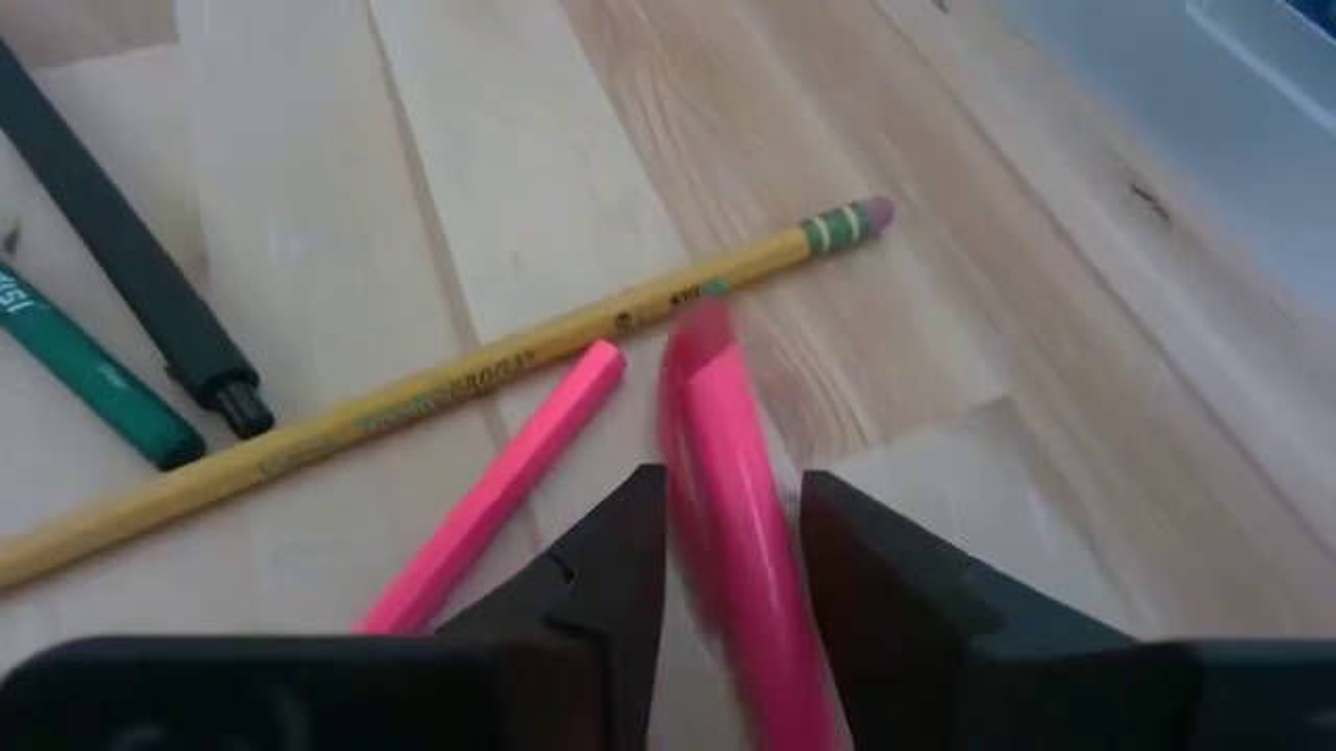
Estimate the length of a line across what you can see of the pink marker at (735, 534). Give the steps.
Actual size: about 1.8 cm
Opposite edges: (681, 548), (788, 521)
Size in the image = sqrt((788 - 681)^2 + (548 - 521)^2) = 110 px
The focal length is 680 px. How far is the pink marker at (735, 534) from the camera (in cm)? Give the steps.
Depth = focal length * actual size / size in the image = 680 * 1.8 / 110 = 11.1 cm
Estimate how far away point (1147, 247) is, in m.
0.144
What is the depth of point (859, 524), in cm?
8.4
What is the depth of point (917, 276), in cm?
13.7
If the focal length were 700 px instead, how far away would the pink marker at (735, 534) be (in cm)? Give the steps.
Depth = focal length * actual size / size in the image = 700 * 1.8 / 110 = 11.5 cm
